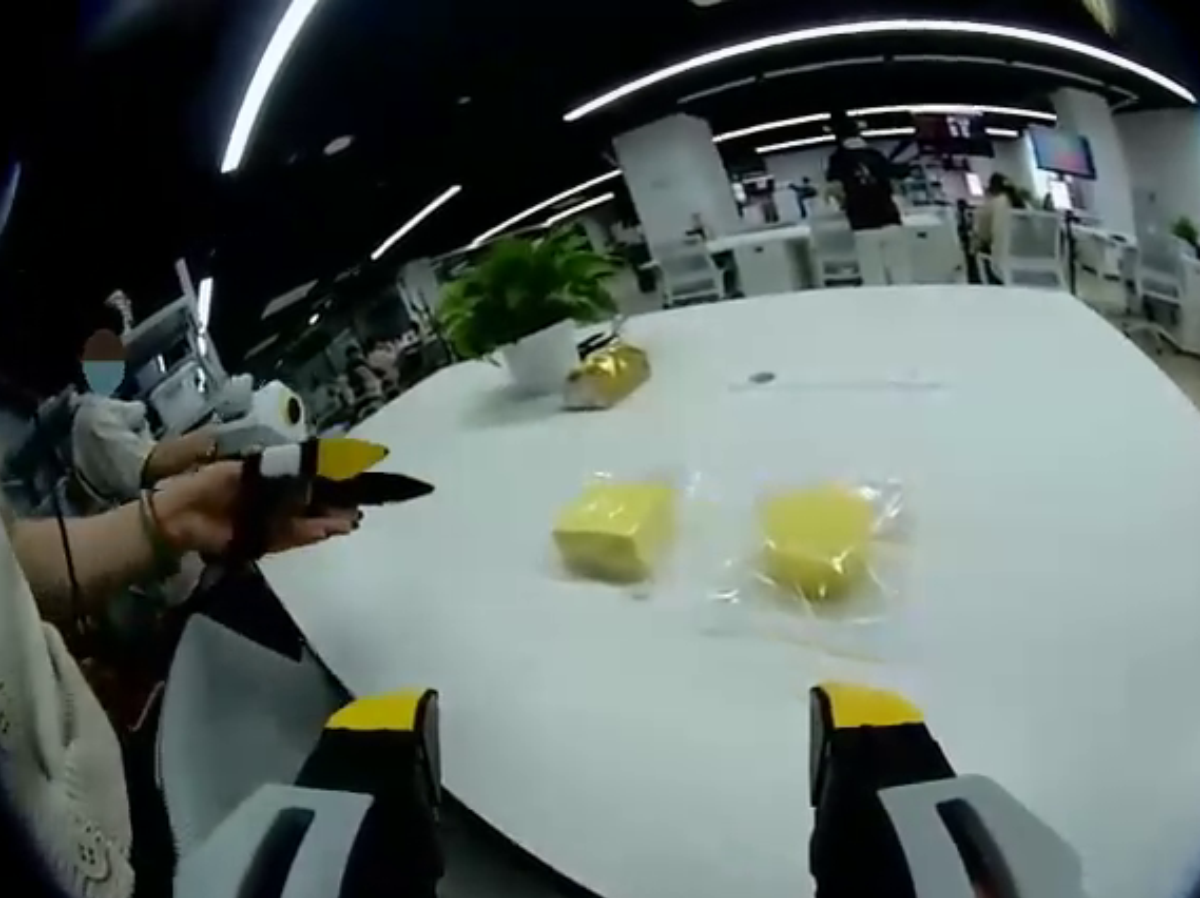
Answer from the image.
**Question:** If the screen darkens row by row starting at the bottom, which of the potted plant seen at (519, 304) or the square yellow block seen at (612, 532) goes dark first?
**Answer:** the square yellow block

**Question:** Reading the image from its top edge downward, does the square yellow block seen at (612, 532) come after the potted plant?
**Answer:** yes

